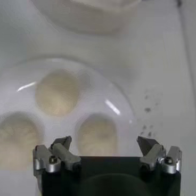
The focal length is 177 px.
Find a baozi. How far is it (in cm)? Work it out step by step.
Position in the image: (57, 92)
Endpoints: (57, 69), (57, 116)
Size in the image = 116 - 69 = 47 px
Actual size ≈ 9.0 cm
Distance = focal length · actual size / size in the image = 177 · 9.0 / 47 = 33.9 cm
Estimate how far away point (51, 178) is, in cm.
13.6
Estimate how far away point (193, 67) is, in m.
0.482
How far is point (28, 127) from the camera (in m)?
0.310
